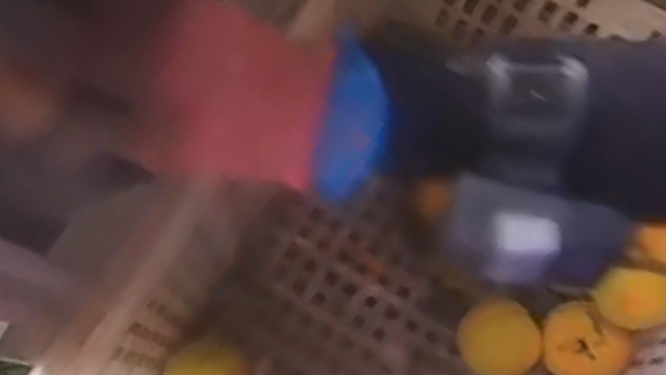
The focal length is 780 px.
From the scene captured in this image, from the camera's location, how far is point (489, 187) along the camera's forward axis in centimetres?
29.5

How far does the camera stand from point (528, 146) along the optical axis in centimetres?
30.6

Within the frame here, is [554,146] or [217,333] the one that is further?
[217,333]

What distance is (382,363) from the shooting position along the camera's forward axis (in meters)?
0.659

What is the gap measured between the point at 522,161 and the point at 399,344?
0.383 m

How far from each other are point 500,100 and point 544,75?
0.062ft

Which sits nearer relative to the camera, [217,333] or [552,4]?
[552,4]

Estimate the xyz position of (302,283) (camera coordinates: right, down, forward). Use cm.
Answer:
(-2.7, 8.4, 67.4)

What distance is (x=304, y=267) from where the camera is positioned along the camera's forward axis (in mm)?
676

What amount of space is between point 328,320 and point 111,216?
318mm

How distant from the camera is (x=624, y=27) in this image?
0.542 m

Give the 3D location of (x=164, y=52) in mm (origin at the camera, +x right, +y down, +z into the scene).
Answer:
(-63, -50, 288)

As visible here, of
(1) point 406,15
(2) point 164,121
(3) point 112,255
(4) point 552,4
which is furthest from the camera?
(1) point 406,15

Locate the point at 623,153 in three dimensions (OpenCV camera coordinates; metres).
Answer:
(0.119, -0.014, 0.329)

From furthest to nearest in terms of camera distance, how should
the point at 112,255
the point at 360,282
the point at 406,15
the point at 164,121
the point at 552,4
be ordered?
the point at 360,282 → the point at 406,15 → the point at 552,4 → the point at 112,255 → the point at 164,121

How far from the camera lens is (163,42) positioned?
0.944 feet

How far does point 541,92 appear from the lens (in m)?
0.297

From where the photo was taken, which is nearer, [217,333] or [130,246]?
[130,246]

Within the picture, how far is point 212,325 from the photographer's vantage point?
678mm

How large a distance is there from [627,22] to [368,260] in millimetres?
279

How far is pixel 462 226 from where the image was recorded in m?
0.294

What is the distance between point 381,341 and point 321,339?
5.1cm

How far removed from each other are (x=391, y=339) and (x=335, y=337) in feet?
0.155
